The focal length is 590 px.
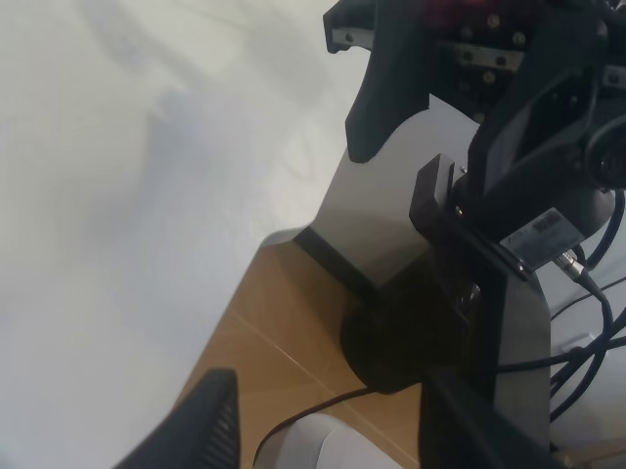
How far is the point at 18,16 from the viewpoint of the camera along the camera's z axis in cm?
32.0

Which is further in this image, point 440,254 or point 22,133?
point 440,254

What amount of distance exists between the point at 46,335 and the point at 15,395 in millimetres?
27

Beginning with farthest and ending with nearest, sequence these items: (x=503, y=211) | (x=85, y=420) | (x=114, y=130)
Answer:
(x=503, y=211) > (x=114, y=130) > (x=85, y=420)

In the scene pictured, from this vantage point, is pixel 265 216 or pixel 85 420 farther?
pixel 265 216

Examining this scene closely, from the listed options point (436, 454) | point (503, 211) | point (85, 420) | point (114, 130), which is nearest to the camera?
point (436, 454)

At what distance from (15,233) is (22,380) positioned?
0.065 meters

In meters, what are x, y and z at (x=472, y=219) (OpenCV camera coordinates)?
(0.122, -0.009, 0.452)

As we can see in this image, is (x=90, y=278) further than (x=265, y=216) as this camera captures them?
No

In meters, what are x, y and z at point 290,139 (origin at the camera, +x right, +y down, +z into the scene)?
(-0.015, -0.067, 0.430)

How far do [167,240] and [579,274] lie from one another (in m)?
0.359

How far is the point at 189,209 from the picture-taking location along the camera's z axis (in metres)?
0.327

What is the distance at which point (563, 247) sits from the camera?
0.458 meters

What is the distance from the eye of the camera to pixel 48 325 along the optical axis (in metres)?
0.242

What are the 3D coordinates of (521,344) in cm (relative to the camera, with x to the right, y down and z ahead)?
(15.2, 8.1, 43.2)

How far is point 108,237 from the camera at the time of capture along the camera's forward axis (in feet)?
0.928

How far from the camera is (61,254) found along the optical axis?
26.3 cm

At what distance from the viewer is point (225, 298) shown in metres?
0.310

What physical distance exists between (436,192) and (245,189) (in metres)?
0.165

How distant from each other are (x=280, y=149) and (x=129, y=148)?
11.9cm

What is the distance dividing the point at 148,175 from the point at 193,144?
0.153ft

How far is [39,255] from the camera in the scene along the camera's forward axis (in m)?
0.256

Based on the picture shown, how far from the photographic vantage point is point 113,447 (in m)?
0.234
